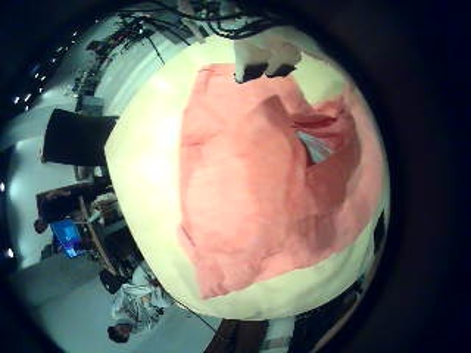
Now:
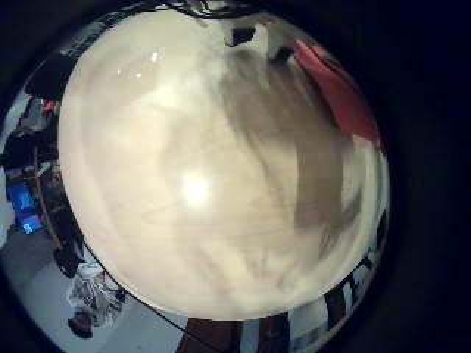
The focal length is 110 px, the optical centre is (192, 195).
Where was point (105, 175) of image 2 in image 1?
[180, 267]
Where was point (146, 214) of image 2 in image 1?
[195, 279]
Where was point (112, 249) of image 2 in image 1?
[178, 284]
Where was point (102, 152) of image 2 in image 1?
[178, 262]
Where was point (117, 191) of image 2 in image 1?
[185, 272]
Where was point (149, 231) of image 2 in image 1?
[196, 282]
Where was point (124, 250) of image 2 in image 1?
[185, 285]
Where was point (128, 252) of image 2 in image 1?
[187, 286]
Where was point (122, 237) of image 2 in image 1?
[185, 282]
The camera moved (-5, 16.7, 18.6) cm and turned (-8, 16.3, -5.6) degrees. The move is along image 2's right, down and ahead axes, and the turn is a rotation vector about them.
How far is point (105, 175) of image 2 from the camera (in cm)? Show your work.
Match in image 1: (180, 267)
Lens distortion: too large to triangulate
Depth ≈ 7.9 cm
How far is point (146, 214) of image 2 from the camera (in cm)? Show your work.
Match in image 1: (195, 279)
Lens distortion: too large to triangulate
Depth ≈ 7.8 cm
